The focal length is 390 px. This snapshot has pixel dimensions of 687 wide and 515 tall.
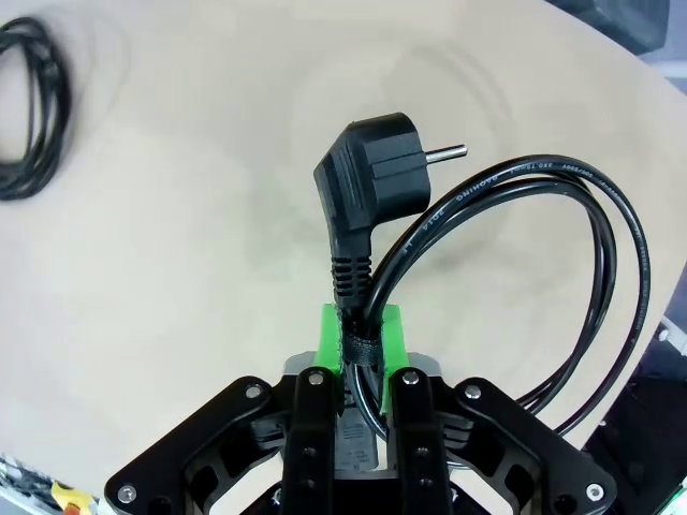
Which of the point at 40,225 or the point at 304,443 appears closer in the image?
the point at 304,443

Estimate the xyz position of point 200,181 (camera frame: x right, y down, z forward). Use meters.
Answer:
(-0.089, -0.051, 0.223)

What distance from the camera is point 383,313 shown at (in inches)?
5.62

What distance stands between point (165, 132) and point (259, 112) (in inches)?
2.37

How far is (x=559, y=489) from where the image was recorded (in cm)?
6.7

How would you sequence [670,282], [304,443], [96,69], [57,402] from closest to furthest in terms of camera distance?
[304,443] → [96,69] → [670,282] → [57,402]

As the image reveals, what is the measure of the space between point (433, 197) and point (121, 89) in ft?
0.680

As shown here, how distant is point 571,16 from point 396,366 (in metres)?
0.242

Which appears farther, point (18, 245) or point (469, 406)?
point (18, 245)

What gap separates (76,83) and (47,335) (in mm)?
212

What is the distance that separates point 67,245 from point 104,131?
0.092 metres

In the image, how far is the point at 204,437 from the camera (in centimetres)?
8.7

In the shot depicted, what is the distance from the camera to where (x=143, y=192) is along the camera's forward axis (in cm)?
22.4

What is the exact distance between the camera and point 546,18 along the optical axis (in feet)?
0.609

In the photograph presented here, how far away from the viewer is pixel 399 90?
20.6cm

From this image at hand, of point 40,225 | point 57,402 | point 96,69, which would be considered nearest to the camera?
point 96,69

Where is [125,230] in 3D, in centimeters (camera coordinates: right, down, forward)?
(-14.8, -2.3, 23.3)

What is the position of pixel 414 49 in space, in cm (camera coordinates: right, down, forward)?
(4.0, -12.2, 19.6)

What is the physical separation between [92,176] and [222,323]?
138mm

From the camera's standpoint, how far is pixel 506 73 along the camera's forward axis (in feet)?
0.659

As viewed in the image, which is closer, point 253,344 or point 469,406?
point 469,406

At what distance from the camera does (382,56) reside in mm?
198

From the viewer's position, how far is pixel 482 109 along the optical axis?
0.689 ft
